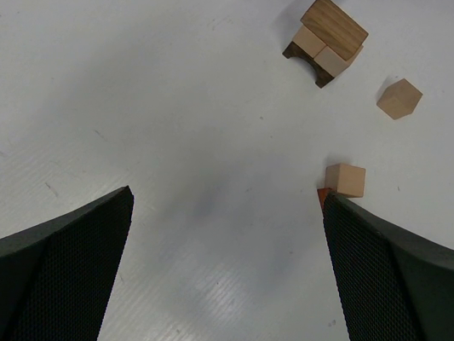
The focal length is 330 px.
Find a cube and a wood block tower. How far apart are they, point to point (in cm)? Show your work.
Cube: at (345, 179), depth: about 33.3 cm
Wood block tower: at (330, 38), depth: about 30.9 cm
Offset in the image plane: about 13.4 cm
Depth offset = 33.3 - 30.9 = 2.4 cm
Distance = sqrt(offset in the image plane^2 + depth offset^2) = sqrt(13.4^2 + 2.4^2) = 13.6 cm
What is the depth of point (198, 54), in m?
0.349
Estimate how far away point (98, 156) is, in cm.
31.0
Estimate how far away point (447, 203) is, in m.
0.392
